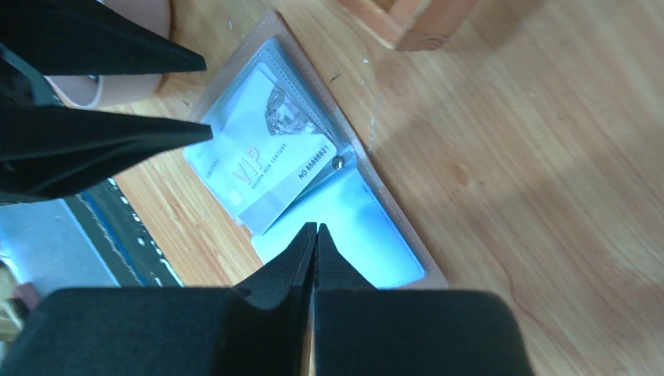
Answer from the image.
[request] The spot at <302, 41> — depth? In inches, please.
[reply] 6.3in
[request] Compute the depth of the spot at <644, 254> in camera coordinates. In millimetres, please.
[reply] 116mm
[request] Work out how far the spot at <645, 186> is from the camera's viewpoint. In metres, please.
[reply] 0.110m
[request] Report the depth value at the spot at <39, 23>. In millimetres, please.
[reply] 128mm
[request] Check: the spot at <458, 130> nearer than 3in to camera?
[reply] nope
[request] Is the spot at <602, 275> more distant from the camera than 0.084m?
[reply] yep
